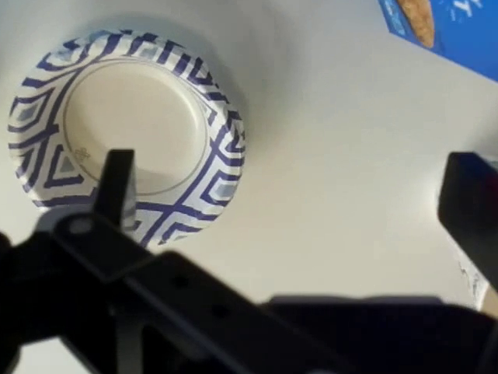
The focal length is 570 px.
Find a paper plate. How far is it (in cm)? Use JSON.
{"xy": [117, 93], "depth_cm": 38.5}
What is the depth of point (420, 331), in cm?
9.0
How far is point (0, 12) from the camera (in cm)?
36.8
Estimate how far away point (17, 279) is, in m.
0.109
